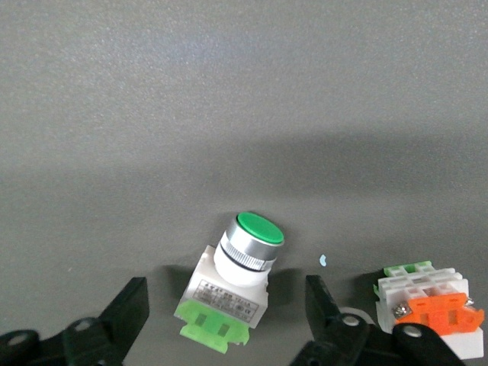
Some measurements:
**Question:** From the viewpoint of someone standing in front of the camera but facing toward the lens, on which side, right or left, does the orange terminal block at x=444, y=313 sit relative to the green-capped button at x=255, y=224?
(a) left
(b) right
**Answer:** a

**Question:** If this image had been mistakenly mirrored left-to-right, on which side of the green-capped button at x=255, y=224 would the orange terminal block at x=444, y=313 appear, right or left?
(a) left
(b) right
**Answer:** a

